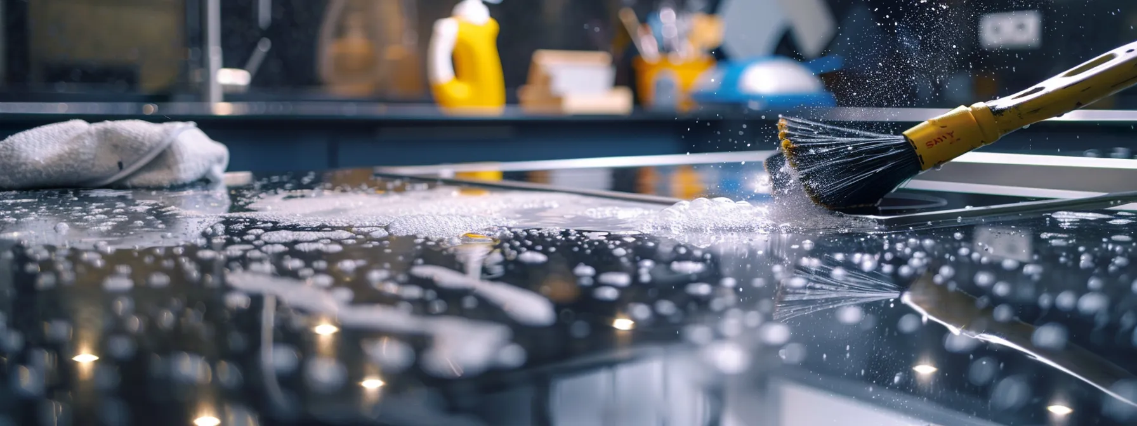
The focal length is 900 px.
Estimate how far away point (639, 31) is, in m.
2.97
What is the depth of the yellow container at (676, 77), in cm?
284.2
